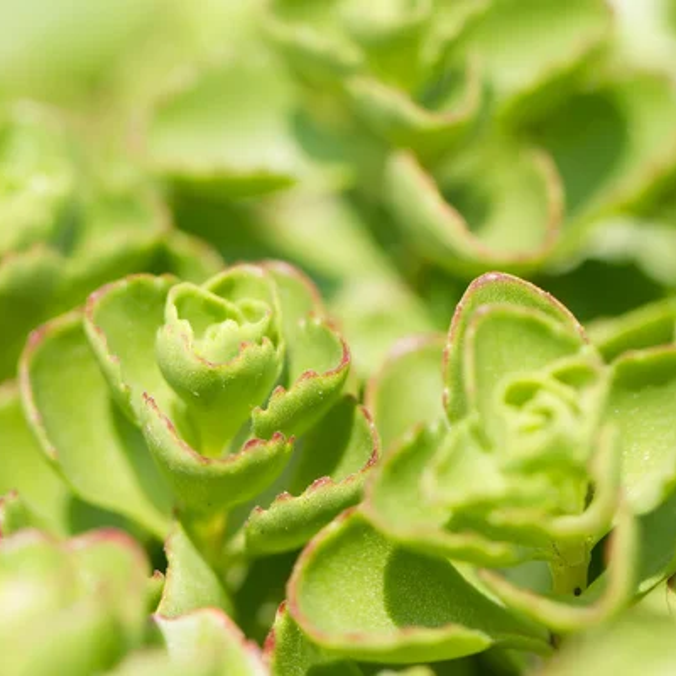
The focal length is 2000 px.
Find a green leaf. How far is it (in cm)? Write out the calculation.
Position in the image: (392, 600)
Opposite edges: (294, 573), (548, 648)
Size in the image = √((548 - 294)² + (648 - 573)²) = 265 px
Actual size ≈ 1.8 cm
Depth = focal length · actual size / size in the image = 2000 · 1.8 / 265 = 13.6 cm
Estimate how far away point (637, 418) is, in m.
0.134
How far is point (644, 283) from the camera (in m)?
0.162
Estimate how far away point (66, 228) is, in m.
0.160
